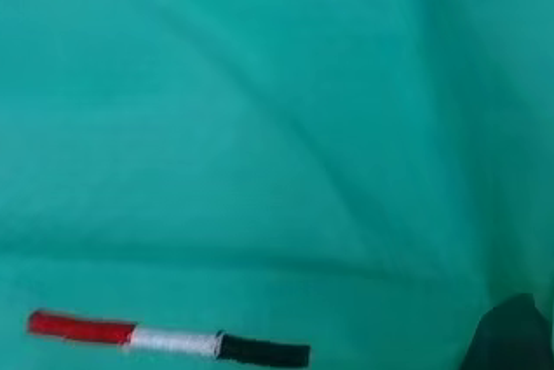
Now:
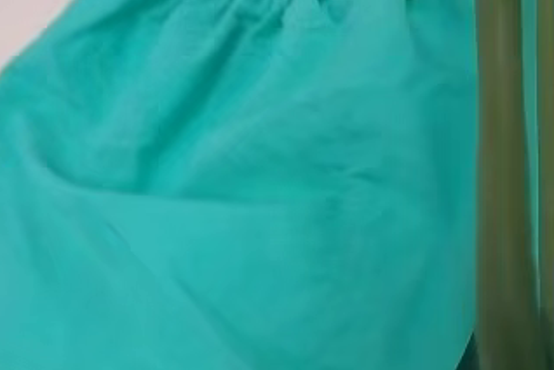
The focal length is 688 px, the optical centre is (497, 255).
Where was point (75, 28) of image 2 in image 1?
out of view
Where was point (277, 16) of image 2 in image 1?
out of view
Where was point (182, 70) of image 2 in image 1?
out of view
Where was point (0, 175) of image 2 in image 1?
out of view
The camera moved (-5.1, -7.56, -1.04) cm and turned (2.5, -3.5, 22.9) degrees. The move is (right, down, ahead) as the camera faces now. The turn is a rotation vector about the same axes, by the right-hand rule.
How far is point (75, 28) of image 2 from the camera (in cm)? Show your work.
Match in image 1: out of view, so can't triangulate
Depth by eye ~ 23.0 cm
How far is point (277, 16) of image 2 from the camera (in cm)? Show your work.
Match in image 1: out of view, so can't triangulate
Depth by eye ~ 22.8 cm
